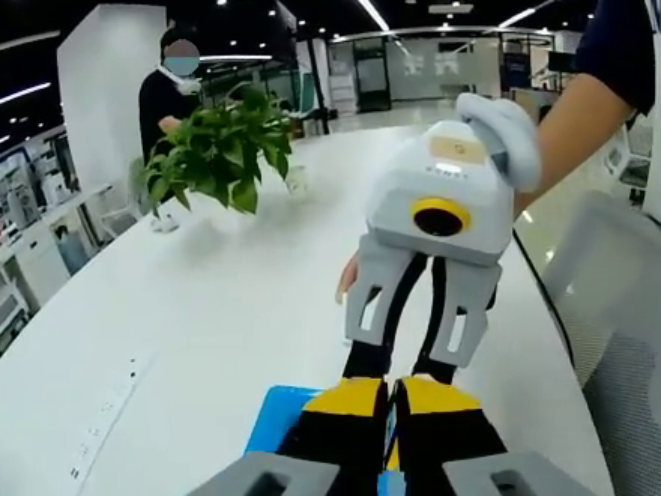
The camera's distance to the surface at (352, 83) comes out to 5.5 metres.
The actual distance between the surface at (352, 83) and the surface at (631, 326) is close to 6.2 metres.
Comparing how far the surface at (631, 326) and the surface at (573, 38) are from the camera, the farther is the surface at (573, 38).
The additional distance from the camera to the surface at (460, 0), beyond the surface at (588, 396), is 3.6 metres.
